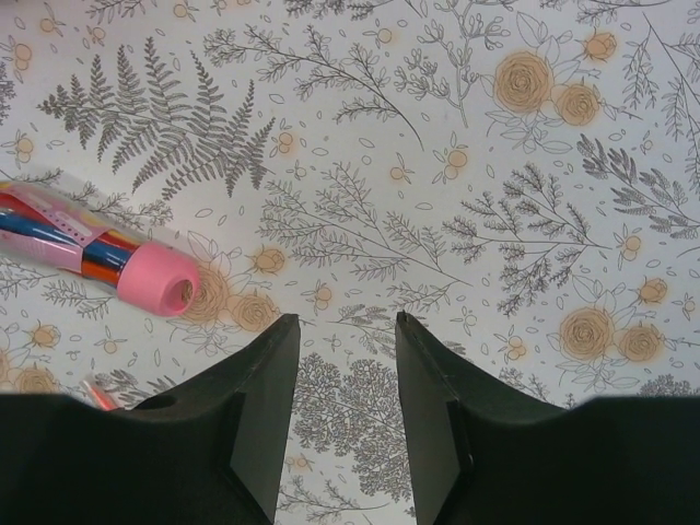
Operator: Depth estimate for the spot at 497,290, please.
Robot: Close to 12.0 inches.
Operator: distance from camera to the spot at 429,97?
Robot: Around 11.3 inches.
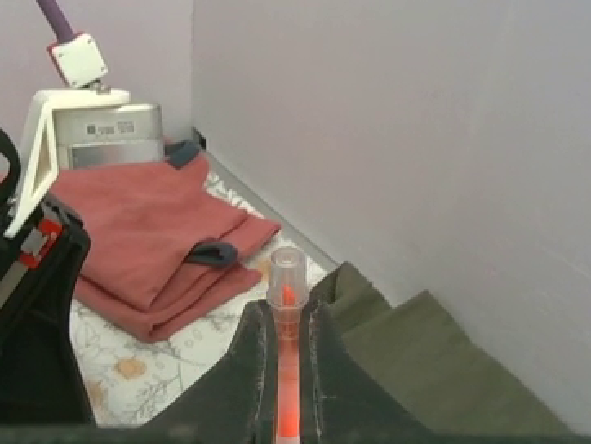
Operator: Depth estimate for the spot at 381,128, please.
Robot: Close to 21.0 inches.
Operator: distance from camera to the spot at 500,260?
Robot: Around 18.5 inches.
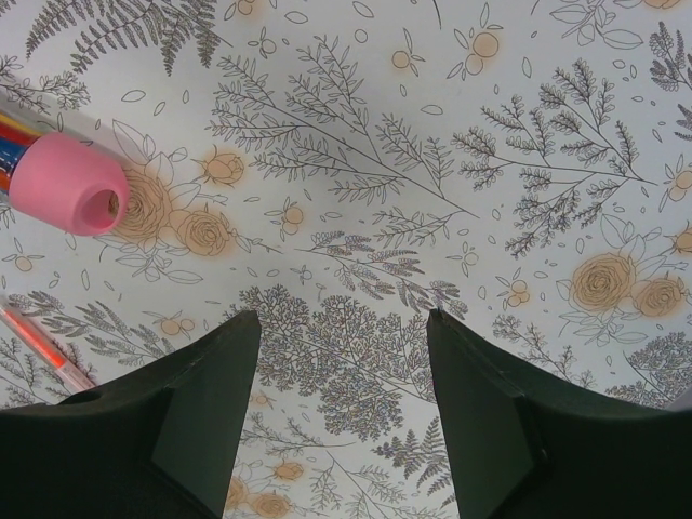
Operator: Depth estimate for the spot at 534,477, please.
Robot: Close to 2.5 inches.
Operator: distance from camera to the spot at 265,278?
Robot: Around 9.9 inches.
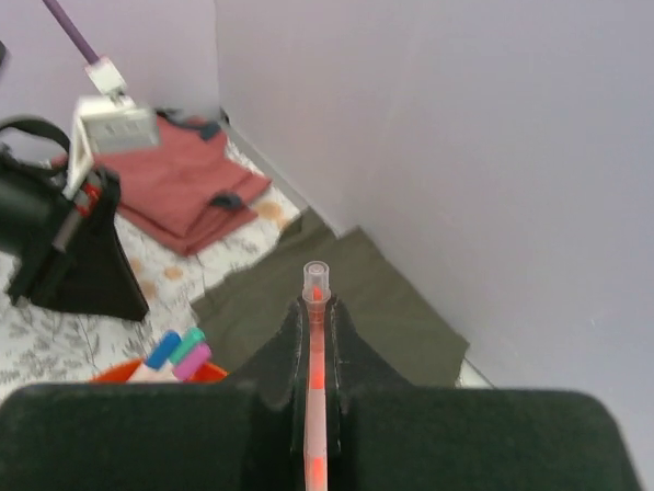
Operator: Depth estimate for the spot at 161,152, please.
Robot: Close to 23.9 inches.
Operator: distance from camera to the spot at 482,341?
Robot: Around 18.8 inches.
